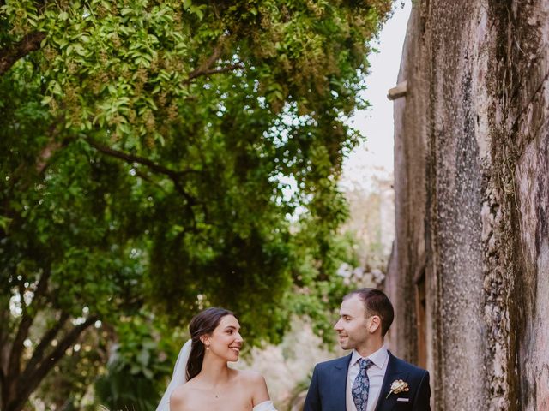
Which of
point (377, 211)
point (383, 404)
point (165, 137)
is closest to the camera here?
point (383, 404)

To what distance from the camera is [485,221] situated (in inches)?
225

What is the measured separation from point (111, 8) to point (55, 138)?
4888 mm

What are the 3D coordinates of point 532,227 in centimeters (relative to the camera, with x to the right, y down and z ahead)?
(144, 12, 479)

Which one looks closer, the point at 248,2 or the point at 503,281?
the point at 503,281

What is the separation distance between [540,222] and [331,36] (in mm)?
7066

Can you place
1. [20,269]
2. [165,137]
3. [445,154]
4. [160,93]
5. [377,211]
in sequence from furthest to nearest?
[377,211]
[20,269]
[165,137]
[160,93]
[445,154]

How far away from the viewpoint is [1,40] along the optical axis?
8.84 m

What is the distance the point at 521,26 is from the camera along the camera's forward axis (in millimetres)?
5211

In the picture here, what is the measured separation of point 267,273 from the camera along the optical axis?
1554 centimetres

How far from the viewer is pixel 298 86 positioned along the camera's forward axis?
1098 centimetres

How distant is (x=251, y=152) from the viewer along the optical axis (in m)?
13.6

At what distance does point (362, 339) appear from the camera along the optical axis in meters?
4.97

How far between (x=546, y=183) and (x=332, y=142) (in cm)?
811

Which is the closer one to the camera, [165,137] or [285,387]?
[165,137]

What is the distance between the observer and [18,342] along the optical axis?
1762 cm

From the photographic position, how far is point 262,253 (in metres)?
15.4

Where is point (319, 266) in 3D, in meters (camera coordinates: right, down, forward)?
(1.17, 1.60, 22.34)

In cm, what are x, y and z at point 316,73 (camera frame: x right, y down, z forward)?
(50, -158, 1023)

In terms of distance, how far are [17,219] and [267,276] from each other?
176 inches

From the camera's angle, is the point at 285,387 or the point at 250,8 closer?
the point at 250,8

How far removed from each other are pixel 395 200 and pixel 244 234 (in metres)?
2.57

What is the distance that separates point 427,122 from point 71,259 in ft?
23.5
